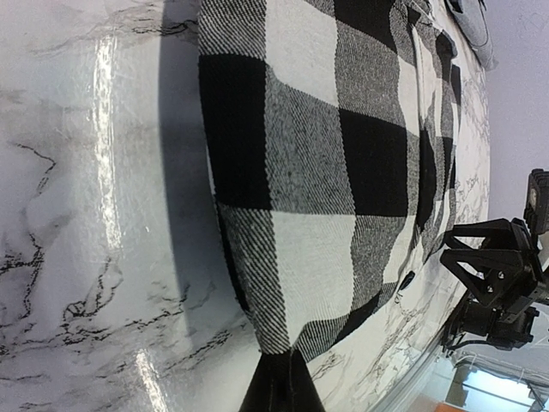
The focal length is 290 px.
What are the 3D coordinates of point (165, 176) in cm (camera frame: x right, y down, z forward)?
(-3.9, -1.2, 9.4)

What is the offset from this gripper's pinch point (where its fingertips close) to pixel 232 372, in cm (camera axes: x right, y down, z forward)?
(-2.4, 2.3, 2.9)

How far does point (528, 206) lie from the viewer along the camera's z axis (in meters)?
0.20

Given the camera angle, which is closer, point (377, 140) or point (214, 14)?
point (214, 14)

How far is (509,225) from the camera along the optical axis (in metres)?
0.23

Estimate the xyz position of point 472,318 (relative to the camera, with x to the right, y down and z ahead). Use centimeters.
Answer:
(35.3, 19.6, 42.7)

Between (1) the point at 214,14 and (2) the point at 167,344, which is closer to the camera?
(1) the point at 214,14

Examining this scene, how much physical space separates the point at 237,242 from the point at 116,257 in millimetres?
47

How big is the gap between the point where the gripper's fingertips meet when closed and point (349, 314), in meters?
0.03

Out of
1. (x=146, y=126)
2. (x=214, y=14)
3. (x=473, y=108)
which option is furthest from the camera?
(x=473, y=108)

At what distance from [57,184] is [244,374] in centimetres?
11.6

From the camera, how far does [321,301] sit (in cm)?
8.7

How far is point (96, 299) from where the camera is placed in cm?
8.1

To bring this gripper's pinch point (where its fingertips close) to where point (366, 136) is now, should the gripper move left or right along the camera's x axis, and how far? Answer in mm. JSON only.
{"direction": "right", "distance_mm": 30}

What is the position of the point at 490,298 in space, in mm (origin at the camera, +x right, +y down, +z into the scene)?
(206, 85, 224)

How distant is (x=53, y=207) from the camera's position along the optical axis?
7.0 cm

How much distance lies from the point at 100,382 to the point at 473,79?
582 mm

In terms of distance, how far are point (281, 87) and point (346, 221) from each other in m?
0.05

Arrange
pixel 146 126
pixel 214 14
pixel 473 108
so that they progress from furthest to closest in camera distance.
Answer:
1. pixel 473 108
2. pixel 146 126
3. pixel 214 14

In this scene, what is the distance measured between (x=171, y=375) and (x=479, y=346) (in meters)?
0.81

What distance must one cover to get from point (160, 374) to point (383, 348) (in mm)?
201

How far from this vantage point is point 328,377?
177mm

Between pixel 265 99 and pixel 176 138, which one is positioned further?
pixel 176 138

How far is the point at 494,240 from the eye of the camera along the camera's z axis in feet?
0.81

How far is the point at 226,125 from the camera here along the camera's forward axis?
0.07 meters

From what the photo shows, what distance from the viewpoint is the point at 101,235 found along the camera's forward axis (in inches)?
3.19

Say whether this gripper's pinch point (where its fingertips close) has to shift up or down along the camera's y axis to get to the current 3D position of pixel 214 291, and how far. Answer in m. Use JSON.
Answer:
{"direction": "up", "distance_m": 0.021}
